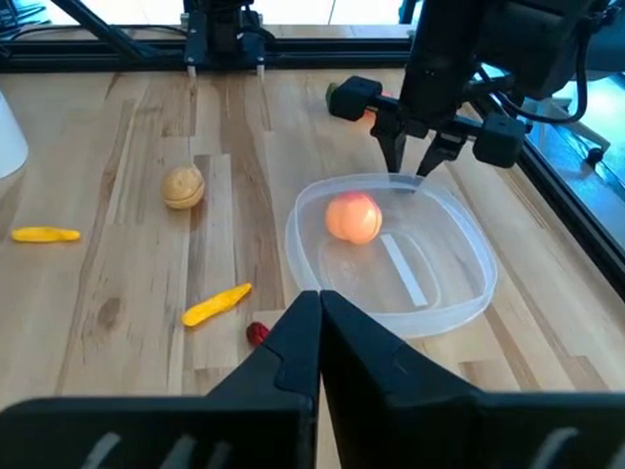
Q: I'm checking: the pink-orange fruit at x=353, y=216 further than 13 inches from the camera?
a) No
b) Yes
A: b)
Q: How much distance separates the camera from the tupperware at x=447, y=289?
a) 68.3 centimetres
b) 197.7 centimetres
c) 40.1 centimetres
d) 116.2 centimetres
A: c)
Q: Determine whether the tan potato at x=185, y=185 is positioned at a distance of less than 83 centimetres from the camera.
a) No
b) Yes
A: b)
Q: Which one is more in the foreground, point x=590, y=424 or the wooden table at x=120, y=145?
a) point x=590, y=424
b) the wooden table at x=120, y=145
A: a)
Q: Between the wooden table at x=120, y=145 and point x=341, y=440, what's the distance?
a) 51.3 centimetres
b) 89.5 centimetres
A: a)
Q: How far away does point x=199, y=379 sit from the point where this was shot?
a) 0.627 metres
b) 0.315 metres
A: b)
